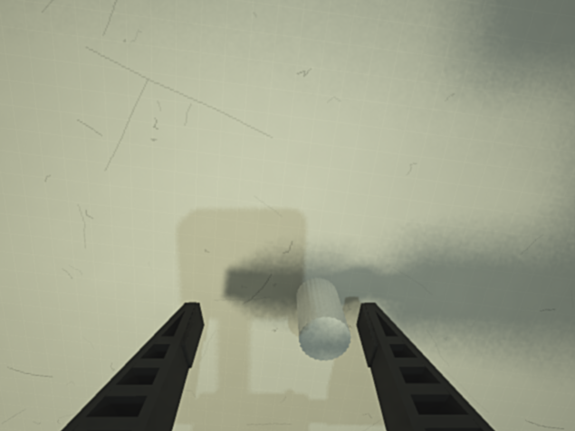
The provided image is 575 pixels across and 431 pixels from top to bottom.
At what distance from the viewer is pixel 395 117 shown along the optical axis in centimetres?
10.8

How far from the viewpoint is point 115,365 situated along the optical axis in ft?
0.46

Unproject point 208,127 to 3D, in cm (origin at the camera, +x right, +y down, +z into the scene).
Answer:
(-3.3, -3.6, 10.9)

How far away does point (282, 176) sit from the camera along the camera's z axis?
0.11 metres

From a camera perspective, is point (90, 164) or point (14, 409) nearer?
point (90, 164)

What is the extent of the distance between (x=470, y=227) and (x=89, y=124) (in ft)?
0.56

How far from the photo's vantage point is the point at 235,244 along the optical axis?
122 millimetres

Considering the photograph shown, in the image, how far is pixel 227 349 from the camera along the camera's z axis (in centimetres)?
13.7

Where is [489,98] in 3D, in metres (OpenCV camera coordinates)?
(0.081, -0.047, 0.106)

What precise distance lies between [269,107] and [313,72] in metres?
0.02

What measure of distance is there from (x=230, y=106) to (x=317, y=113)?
0.04m

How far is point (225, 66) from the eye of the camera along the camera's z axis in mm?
103

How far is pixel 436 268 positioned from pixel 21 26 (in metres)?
0.20

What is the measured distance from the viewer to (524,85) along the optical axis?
0.342 feet

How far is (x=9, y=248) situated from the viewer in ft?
0.40

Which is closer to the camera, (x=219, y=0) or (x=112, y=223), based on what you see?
(x=219, y=0)

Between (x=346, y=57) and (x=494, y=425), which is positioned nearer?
(x=346, y=57)
